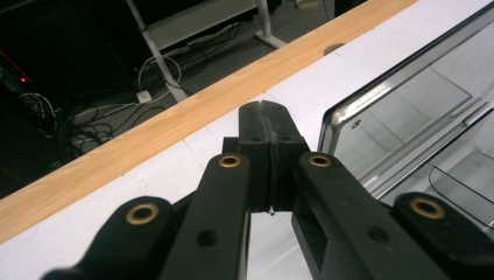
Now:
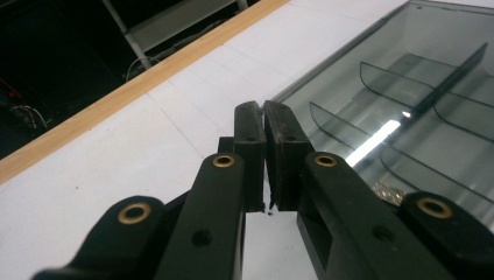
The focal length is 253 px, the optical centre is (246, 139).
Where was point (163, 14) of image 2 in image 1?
[183, 14]
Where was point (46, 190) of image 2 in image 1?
[77, 246]
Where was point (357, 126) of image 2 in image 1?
hidden
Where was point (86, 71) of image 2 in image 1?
[100, 65]
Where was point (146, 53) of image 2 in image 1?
[161, 51]
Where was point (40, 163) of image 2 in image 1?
[69, 209]
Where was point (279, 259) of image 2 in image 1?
out of view
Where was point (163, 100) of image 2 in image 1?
[202, 153]
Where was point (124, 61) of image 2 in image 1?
[138, 57]
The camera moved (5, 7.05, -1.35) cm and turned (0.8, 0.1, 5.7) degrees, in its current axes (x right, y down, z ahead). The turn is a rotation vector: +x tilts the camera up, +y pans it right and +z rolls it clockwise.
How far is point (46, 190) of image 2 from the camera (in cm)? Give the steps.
Match in image 1: (77, 246)
Lens distortion: small
Corrected for the turn = (77, 246) rotated by (-0.8, -0.1, -5.7) degrees = (87, 267)
Disparity in y = 267 - 190 = 77 px
Pixels from centre = 267 - 139 = 128 px
Depth = (focal length * move down - pixels from centre * move ahead) / disparity = (253 * 7.05 - 128 * (-1.35)) / 77 = (1783.65 - (-172.8)) / 77 = 1956.45 / 77 = 25.4 cm
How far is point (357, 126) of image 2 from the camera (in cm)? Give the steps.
Match in image 1: hidden, so can't triangulate
Depth by eye ~ 19.7 cm
